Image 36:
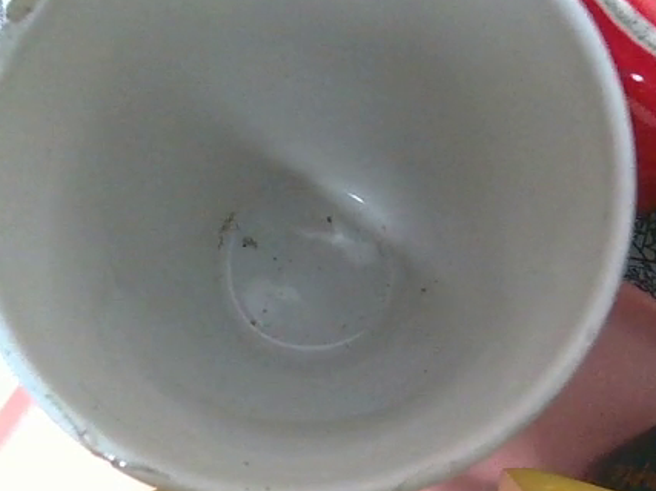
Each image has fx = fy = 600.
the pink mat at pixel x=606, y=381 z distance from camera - 0.169 m.
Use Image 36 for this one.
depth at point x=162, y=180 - 0.113 m.
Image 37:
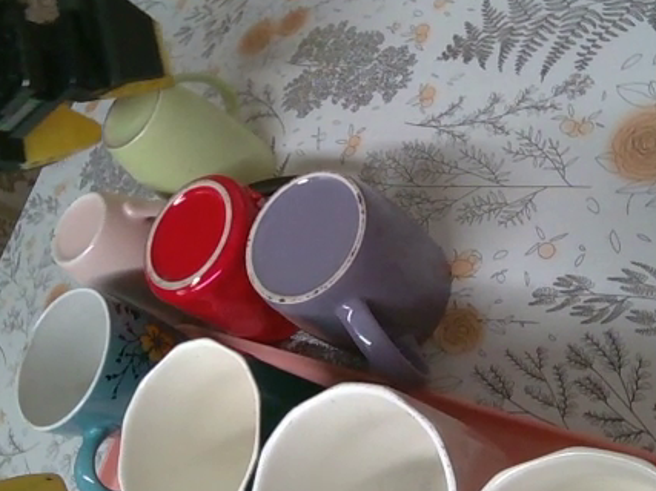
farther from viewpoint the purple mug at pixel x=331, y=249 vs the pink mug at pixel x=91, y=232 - The pink mug.
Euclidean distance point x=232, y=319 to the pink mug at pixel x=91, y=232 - 0.106 m.
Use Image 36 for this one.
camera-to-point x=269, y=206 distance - 0.163 m.
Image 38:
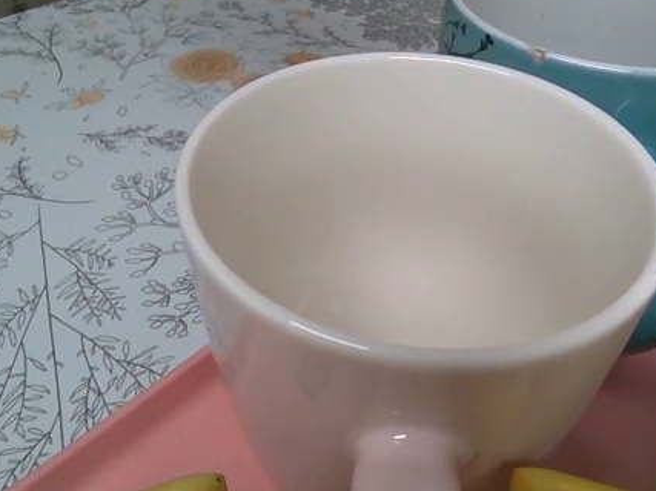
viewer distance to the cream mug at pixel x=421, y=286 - 0.146 m.
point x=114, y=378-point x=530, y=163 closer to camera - Point x=530, y=163.
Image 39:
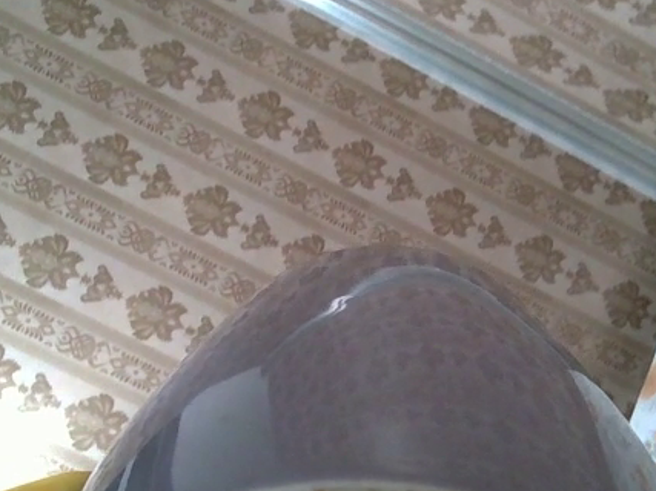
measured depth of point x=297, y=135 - 0.777 m.
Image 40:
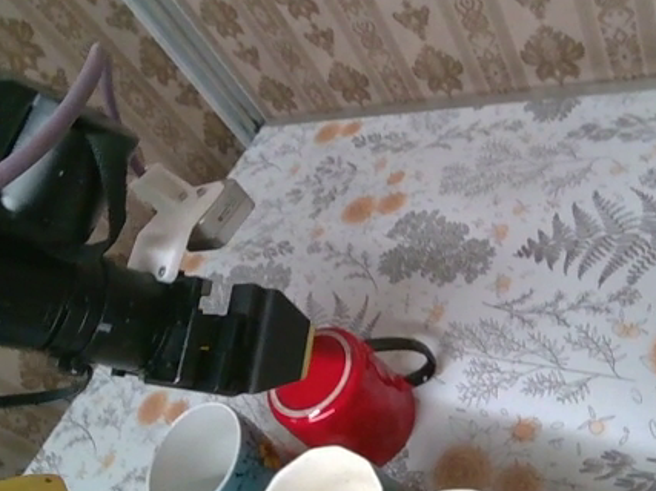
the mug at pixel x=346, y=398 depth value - 0.406 m.
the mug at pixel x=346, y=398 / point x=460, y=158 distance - 0.322 m.
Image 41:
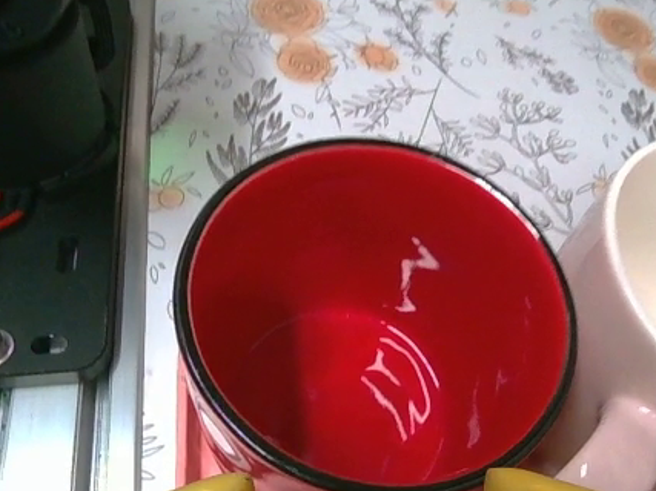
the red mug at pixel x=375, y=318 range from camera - 0.196 m.
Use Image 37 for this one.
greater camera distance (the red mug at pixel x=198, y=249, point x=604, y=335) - The red mug at pixel x=198, y=249.
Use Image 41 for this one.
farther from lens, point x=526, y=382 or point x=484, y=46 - Point x=484, y=46.
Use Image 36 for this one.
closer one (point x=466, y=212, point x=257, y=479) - Point x=257, y=479.
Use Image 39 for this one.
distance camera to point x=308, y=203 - 0.764 m.
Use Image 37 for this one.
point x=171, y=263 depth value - 0.355 m.
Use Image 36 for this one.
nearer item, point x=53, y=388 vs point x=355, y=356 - Point x=53, y=388.
